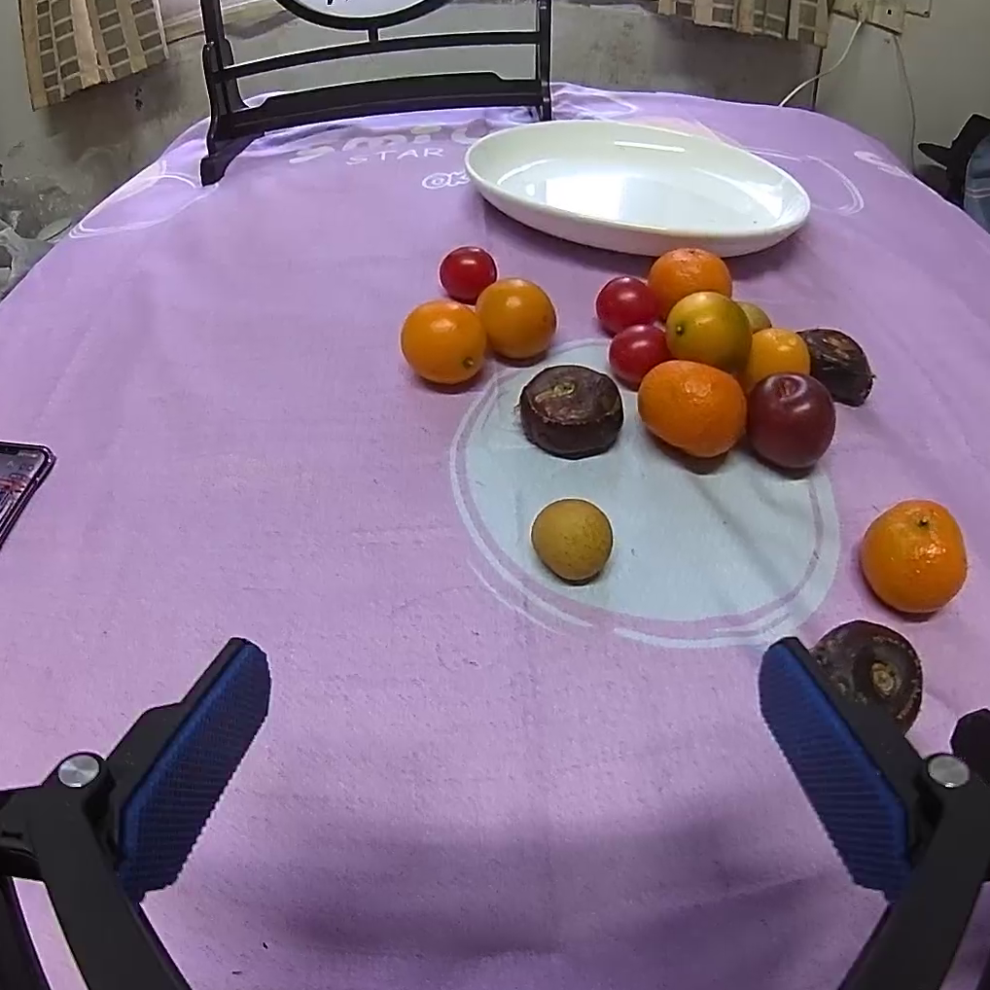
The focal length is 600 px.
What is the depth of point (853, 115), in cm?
101.4
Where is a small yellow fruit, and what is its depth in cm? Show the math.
Position in the image: (572, 534)
Edges: (544, 509), (602, 567)
Apparent size = √((602 − 544)² + (567 − 509)²) = 82 px
Actual size ≈ 2.7 cm
Depth = focal length × actual size ÷ apparent size = 600 × 2.7 ÷ 82 = 19.8 cm
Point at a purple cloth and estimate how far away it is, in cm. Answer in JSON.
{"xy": [512, 845], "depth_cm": 14.3}
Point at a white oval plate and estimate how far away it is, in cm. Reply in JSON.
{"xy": [599, 183], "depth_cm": 43.0}
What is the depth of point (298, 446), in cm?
24.5
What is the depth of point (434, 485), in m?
0.230
